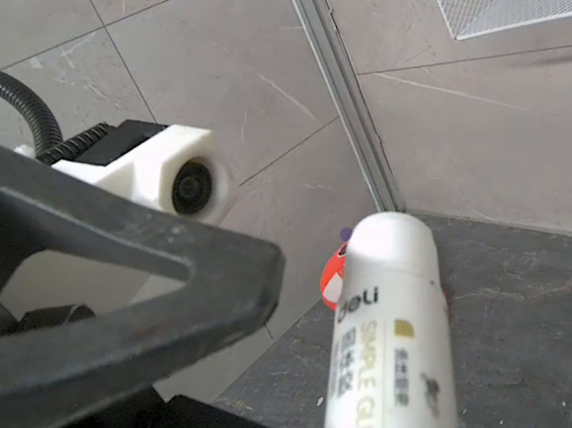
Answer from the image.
Which one's further back, pixel x=280, y=262 or pixel x=439, y=165?
1: pixel x=439, y=165
2: pixel x=280, y=262
Answer: 1: pixel x=439, y=165
Which one is more in the foreground, pixel x=347, y=268 or pixel x=58, y=28?
1: pixel x=58, y=28
2: pixel x=347, y=268
Answer: 2: pixel x=347, y=268
How far into the scene is pixel x=426, y=258, counting from the camera?
1: 22.6 cm
2: 6.4 cm
3: 12.1 cm
4: 3.4 cm
Answer: 3: 12.1 cm
the depth at pixel x=109, y=234?
1: 7.0 cm
2: 11.0 cm
Answer: 2: 11.0 cm
how far is pixel x=439, y=165 from pixel x=58, y=28 in real life
1: 52.8 cm
2: 37.1 cm
Answer: 1: 52.8 cm
Could you tell me how far apart pixel x=347, y=268 and pixel x=280, y=262 really are?
1: 2.8 cm
2: 1.4 cm
Answer: 1: 2.8 cm
